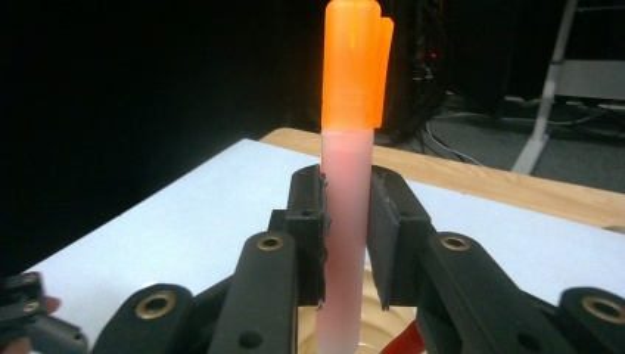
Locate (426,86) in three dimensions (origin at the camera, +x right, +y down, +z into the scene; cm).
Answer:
(65.6, -51.7, 182.9)

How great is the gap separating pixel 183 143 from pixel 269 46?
0.545 meters

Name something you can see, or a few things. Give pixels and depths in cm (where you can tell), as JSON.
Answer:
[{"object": "orange-capped highlighter", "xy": [347, 199], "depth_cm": 9.3}, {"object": "cream ring holder", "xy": [383, 328]}]

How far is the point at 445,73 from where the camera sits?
6.341 ft

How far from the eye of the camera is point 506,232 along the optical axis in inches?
12.80

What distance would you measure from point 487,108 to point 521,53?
32.7cm

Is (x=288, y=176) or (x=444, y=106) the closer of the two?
(x=288, y=176)

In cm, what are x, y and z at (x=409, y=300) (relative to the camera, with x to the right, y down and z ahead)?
(2.4, 3.0, 7.9)

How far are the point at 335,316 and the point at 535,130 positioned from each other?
5.717 ft

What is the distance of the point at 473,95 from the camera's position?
1747mm

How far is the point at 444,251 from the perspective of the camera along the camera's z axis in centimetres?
6.7

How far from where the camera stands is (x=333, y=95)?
8.8cm

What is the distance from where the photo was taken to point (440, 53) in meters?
1.879

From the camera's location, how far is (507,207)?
35.3 centimetres

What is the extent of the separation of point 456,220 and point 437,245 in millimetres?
311

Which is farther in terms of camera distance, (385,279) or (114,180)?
(114,180)

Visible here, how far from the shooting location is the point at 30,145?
2.534 ft

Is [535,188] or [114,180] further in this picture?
[114,180]
